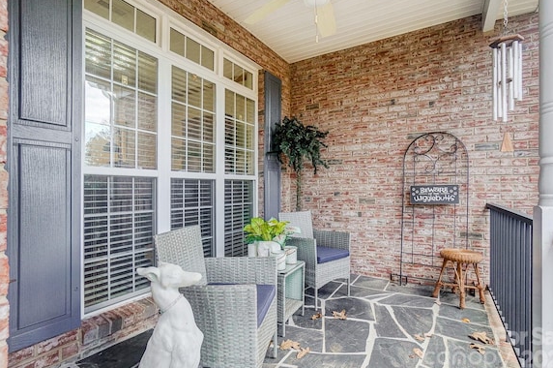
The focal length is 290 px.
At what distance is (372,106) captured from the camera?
164 inches

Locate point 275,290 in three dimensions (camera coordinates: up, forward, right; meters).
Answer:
(-0.81, 2.24, -0.01)

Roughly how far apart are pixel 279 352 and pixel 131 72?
2.75 meters

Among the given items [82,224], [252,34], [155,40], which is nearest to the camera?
[82,224]

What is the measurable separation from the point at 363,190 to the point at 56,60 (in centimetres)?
368

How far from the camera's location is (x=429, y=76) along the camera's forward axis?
3.76 m

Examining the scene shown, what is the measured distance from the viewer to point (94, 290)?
2.42 metres

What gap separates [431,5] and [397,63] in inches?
31.3

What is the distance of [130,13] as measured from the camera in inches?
105

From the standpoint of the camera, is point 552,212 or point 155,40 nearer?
point 552,212

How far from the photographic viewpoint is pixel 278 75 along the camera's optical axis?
466cm

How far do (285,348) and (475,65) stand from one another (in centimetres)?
387

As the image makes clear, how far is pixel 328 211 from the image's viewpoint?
4516 mm

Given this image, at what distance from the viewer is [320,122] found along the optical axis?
4.61 meters

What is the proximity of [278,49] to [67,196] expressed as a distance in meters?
3.57

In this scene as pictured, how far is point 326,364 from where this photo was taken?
216cm

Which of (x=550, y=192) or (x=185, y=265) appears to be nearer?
(x=550, y=192)

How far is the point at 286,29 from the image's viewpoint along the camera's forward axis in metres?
3.88

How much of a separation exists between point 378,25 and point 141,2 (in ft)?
9.34

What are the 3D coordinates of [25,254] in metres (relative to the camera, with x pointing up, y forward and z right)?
(-0.44, 1.89, -1.59)

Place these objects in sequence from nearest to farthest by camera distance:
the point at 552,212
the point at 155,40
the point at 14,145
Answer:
the point at 552,212, the point at 14,145, the point at 155,40

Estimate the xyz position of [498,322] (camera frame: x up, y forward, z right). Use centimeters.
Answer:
(-132, 271, 212)
